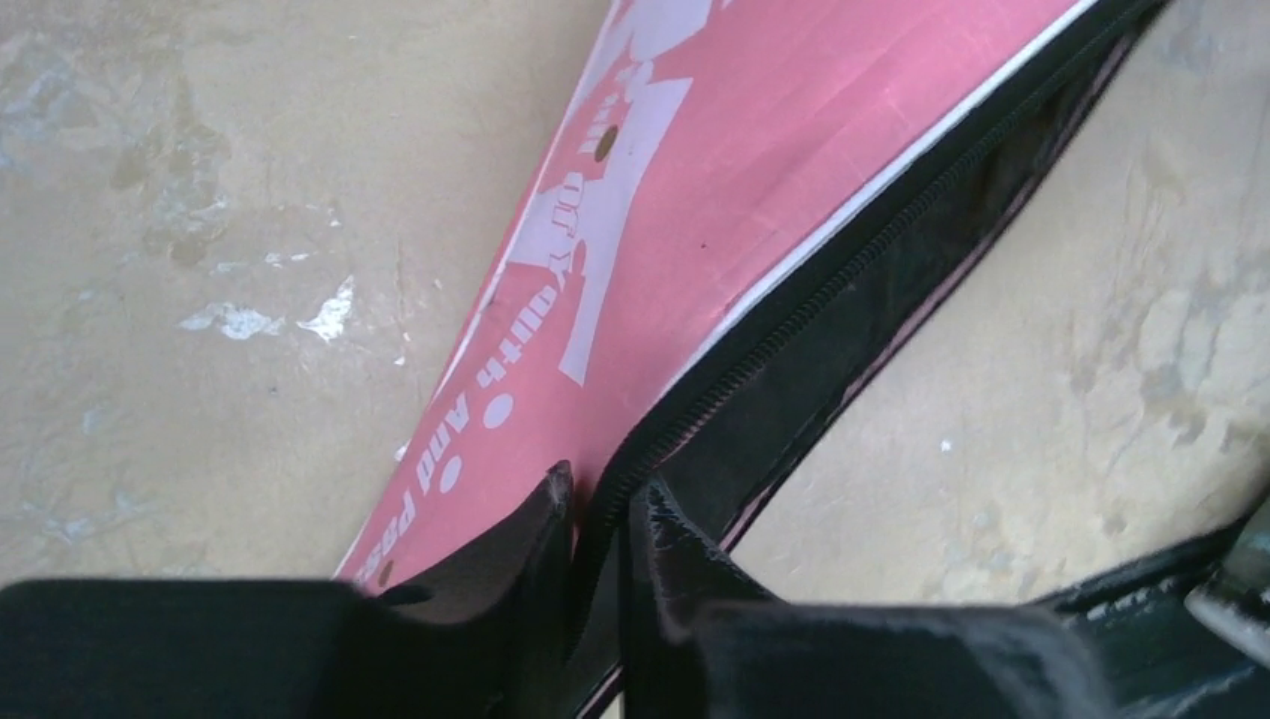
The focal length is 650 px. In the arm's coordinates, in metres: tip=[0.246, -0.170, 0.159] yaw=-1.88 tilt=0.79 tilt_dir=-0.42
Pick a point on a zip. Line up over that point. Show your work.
Zip: pixel (623, 478)
Going straight down, the gripper lands at: (610, 474)
Offset right in the picture ~ 0.001 m
Offset up in the picture ~ 0.006 m
Picture right, in the arm's axes = (cos(yaw), sin(yaw)) = (cos(-1.88), sin(-1.88)) = (-0.304, -0.953)
Picture up, in the arm's axes = (-sin(yaw), cos(yaw)) = (0.953, -0.304)
Move = offset right * picture right + offset up * picture up = 0.001 * (-0.304, -0.953) + 0.006 * (0.953, -0.304) = (0.005, -0.003) m
Goal = tip + move = (0.246, -0.170) + (0.005, -0.003) = (0.251, -0.173) m
Distance to move = sqrt(0.005**2 + (-0.003)**2) = 0.006 m
Lined up before the move (within 0.02 m)? 0.006 < 0.02, so yes
